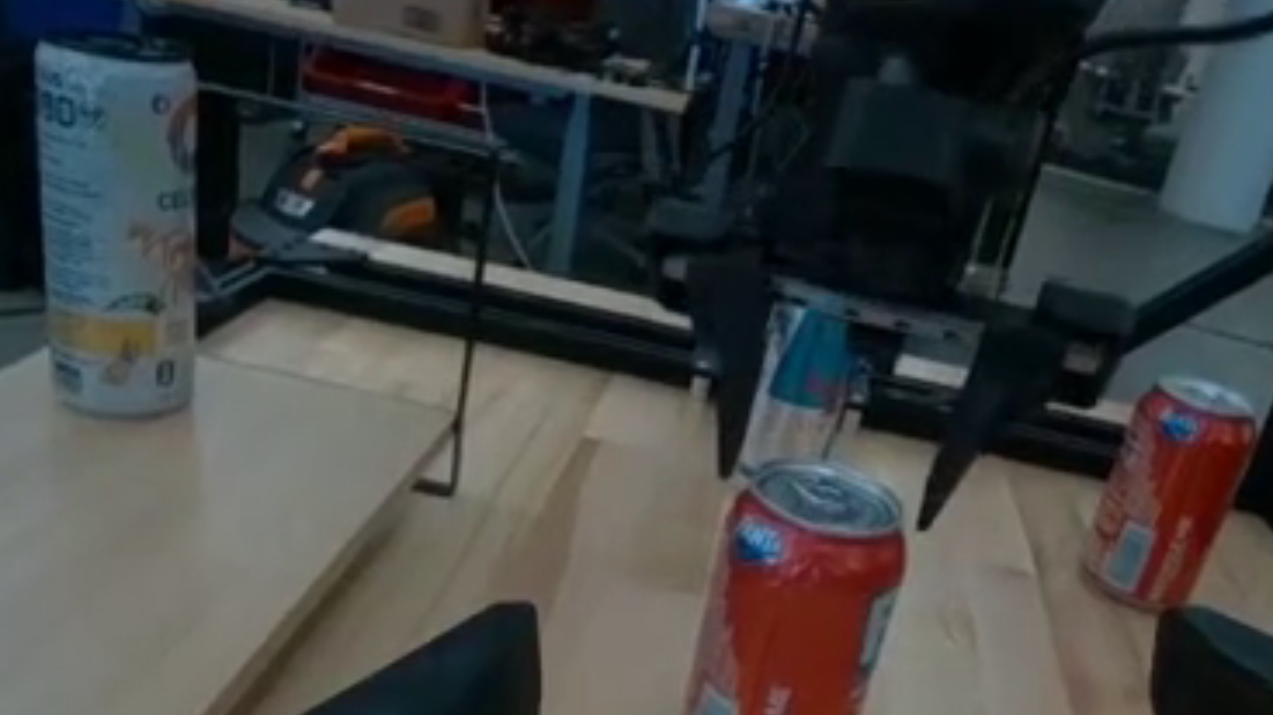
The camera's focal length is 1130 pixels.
If the red can at x=1191, y=432 started tipping sideways toward the white can at x=119, y=91, which side of the red can at x=1191, y=432, left or right as the camera sees it, would need a brace?
Answer: left
Turn the image a quarter turn counterclockwise. Which of the red can at x=1191, y=432 or the white can at x=119, y=91 would then be further right?
Answer: the red can
If the red can at x=1191, y=432 and the white can at x=119, y=91 traded places, would the red can at x=1191, y=432 end up to the right or left of the white can at x=119, y=91?
Answer: left
